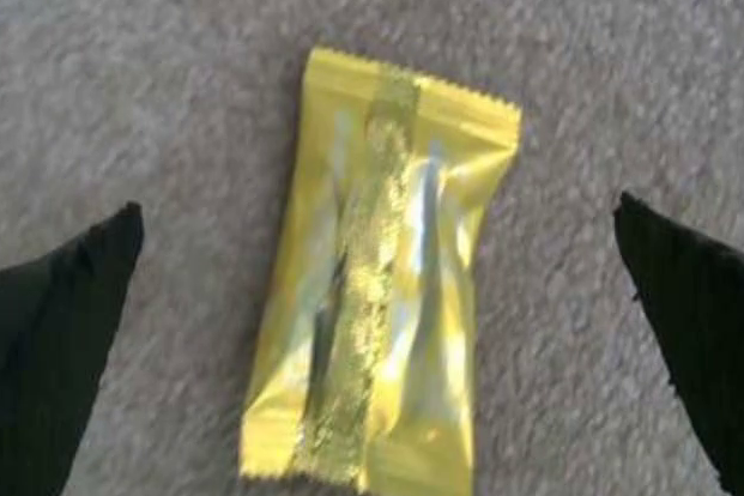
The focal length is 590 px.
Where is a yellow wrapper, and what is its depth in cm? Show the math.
Position in the image: (382, 285)
Edges: (275, 264), (473, 299)
Apparent size = sqrt((473 - 275)^2 + (299 - 264)^2) = 201 px
Physical size ≈ 4.9 cm
Distance = focal length * physical size / apparent size = 590 * 4.9 / 201 = 14.4 cm
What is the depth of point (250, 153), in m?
0.15
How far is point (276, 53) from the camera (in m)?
0.15
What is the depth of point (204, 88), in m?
0.15
